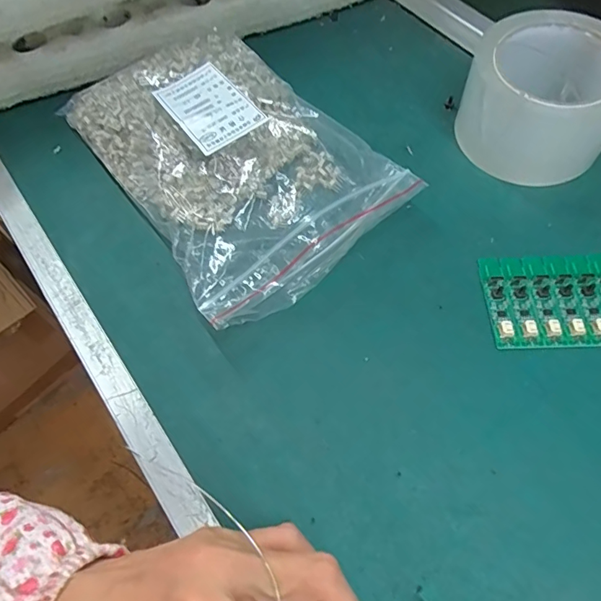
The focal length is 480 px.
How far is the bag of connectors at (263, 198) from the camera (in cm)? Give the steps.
Endpoints: (137, 60), (304, 295)
Physical size ≈ 20.5 cm
Apparent size = √((304 − 137)² + (295 − 60)²) = 288 px
Distance = focal length × physical size / apparent size = 480 × 20.5 / 288 = 34.2 cm
